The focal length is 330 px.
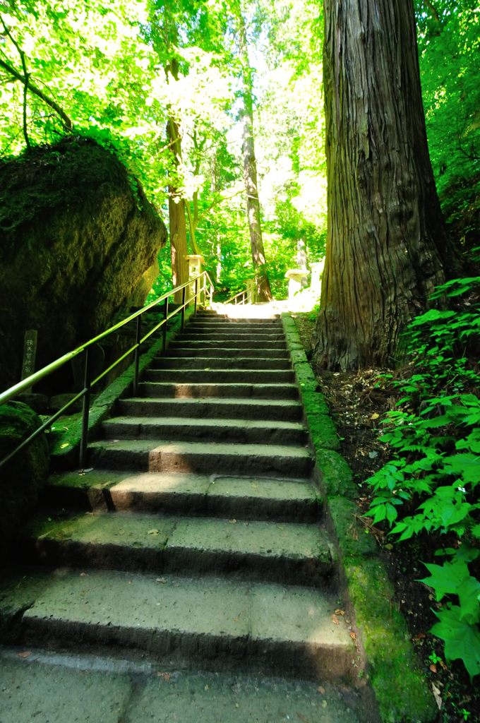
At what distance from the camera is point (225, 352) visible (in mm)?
4836

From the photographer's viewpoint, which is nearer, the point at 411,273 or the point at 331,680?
the point at 331,680

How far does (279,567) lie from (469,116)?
5262 mm

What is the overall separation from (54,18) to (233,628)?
27.0 feet

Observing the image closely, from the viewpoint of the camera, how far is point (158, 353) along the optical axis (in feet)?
15.5

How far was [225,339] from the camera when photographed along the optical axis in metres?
5.43

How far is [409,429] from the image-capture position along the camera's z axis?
227 centimetres

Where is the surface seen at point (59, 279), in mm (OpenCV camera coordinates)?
(-2649, -1198, 4898)

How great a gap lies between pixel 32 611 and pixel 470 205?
18.6 feet

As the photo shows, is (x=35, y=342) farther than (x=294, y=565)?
Yes

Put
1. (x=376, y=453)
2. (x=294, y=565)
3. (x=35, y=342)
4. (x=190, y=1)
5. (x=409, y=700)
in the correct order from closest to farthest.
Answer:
(x=409, y=700)
(x=294, y=565)
(x=376, y=453)
(x=35, y=342)
(x=190, y=1)

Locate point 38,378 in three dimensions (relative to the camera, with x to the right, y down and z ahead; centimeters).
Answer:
(-121, 10, 201)

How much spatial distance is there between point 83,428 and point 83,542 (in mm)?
951

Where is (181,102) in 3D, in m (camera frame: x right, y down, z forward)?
(-1.35, -6.00, 7.71)

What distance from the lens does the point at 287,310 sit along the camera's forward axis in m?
7.46

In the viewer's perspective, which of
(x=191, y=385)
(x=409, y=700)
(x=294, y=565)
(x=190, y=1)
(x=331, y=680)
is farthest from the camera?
(x=190, y=1)

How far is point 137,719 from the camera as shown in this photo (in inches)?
50.8

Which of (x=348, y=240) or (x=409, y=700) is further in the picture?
(x=348, y=240)

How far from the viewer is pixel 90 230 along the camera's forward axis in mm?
4930

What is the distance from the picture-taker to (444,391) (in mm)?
2254

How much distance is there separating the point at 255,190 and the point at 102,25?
21.4 feet

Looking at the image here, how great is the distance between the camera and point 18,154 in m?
5.33

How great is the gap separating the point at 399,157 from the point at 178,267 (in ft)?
23.8
